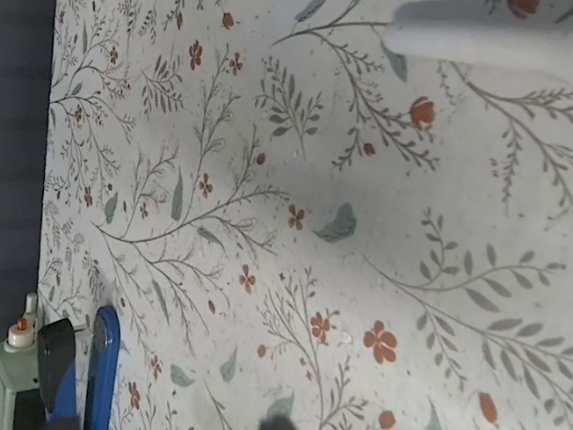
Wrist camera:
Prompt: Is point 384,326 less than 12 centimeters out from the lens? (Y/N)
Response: N.

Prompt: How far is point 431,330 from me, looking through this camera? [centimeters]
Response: 25.6

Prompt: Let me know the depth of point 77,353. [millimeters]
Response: 511

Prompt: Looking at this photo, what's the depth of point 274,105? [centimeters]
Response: 31.6

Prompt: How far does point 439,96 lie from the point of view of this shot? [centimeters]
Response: 24.2

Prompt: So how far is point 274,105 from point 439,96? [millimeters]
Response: 99

